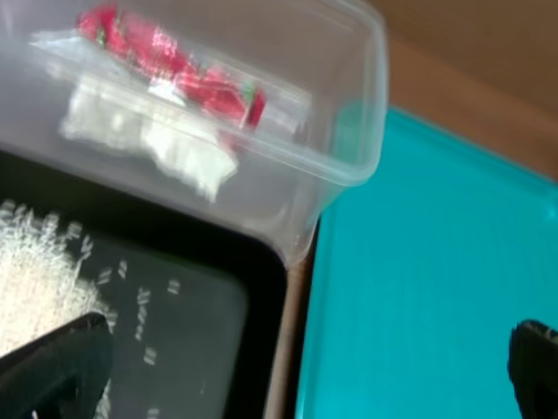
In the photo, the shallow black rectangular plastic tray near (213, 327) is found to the left of the gripper.
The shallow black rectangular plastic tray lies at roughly 24.3 centimeters from the camera.
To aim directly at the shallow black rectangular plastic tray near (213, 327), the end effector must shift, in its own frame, down.
